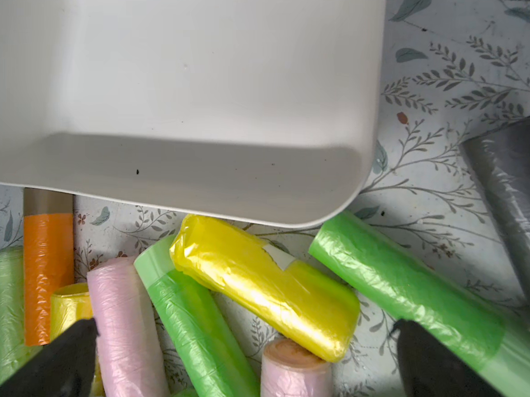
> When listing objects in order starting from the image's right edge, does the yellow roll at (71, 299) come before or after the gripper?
after
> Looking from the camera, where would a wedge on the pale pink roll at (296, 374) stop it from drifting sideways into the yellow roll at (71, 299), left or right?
left
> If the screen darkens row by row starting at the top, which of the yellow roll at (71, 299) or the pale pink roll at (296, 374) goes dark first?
the yellow roll
